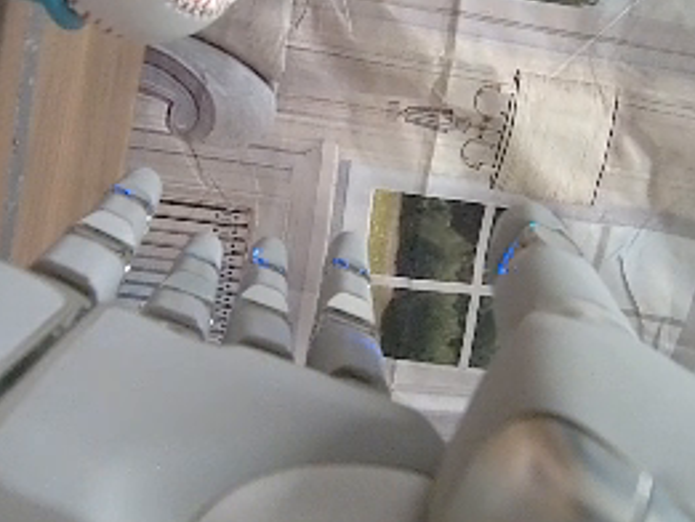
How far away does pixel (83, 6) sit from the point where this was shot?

In this image, the depth of pixel (83, 6) is roughly 173 mm.

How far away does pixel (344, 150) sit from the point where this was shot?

In this image, the depth of pixel (344, 150) is roughly 588 mm.

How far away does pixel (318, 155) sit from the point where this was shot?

In this image, the depth of pixel (318, 155) is roughly 584 mm.

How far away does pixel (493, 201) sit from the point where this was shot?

In this image, the depth of pixel (493, 201) is roughly 625 mm.

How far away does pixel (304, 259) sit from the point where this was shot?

In this image, the depth of pixel (304, 259) is roughly 602 mm.

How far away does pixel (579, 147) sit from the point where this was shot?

In this image, the depth of pixel (579, 147) is roughly 610 mm.

